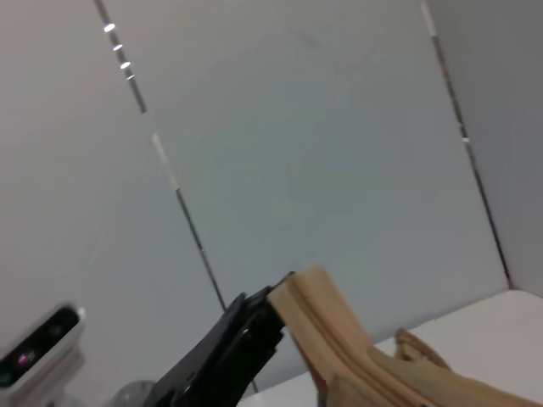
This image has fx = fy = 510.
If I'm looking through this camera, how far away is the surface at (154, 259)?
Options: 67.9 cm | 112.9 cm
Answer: 67.9 cm
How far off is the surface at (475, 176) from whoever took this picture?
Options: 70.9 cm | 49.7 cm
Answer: 70.9 cm
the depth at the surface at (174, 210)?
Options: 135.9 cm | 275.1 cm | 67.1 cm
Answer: 67.1 cm
